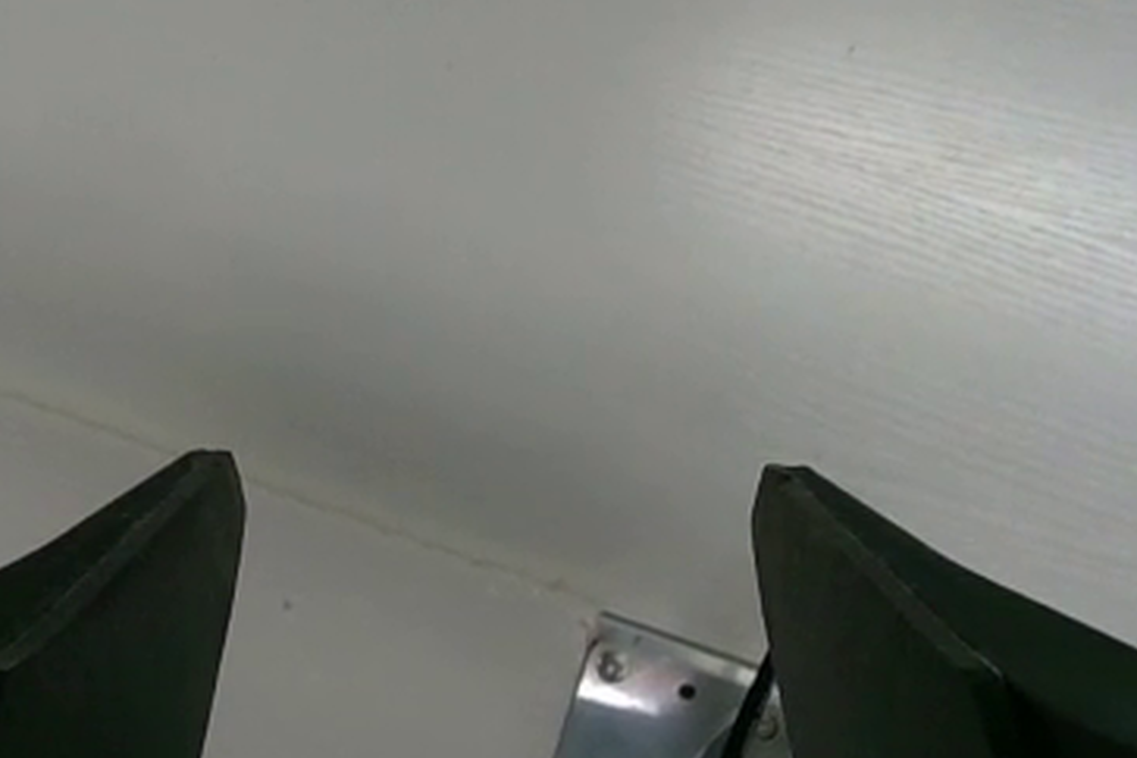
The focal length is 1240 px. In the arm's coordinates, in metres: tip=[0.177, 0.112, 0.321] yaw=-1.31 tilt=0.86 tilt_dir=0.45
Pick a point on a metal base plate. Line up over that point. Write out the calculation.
Metal base plate: pixel (649, 756)
Going straight down, the gripper lands at: (677, 344)
Offset right in the image ≈ -0.008 m
Offset up in the image ≈ -0.152 m
Image right, in the arm's axes = (cos(yaw), sin(yaw)) = (cos(-1.31), sin(-1.31)) = (0.258, -0.966)
Image up, in the arm's axes = (-sin(yaw), cos(yaw)) = (0.966, 0.258)
Move = offset right × image right + offset up × image up = -0.008 × (0.258, -0.966) + (-0.152) × (0.966, 0.258) = (-0.149, -0.031) m
Goal = tip + move = (0.177, 0.112) + (-0.149, -0.031) = (0.028, 0.081) m
Length of the move = √((-0.149)² + (-0.031)²) = 0.152 m
Lined up already (within 0.02 m)? 0.152 ≥ 0.02, so no
